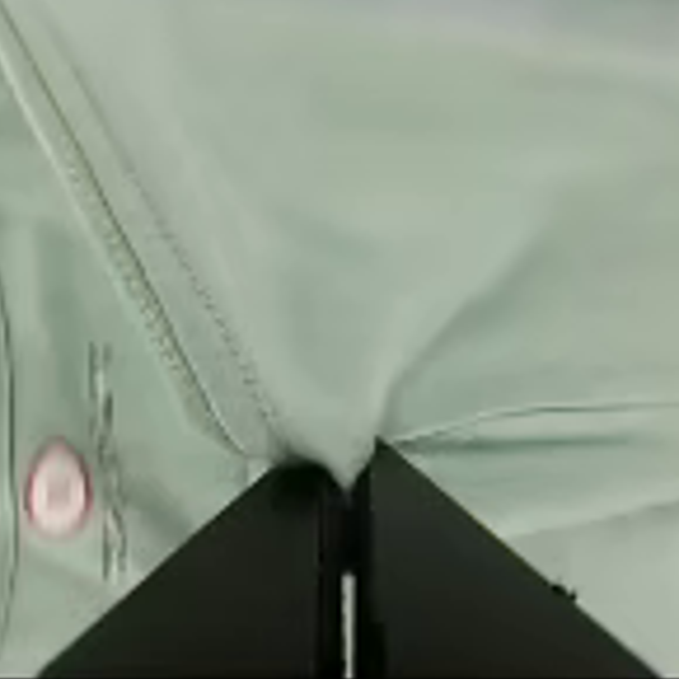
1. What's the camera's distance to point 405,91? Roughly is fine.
Its depth is about 10 in.
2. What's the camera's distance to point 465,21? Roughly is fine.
Its depth is about 10 in.
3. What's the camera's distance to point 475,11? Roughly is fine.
Its depth is about 10 in.
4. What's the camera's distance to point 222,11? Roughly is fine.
Its depth is about 9 in.
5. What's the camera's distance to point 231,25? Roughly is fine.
Its depth is about 9 in.
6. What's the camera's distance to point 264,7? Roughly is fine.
Its depth is about 9 in.
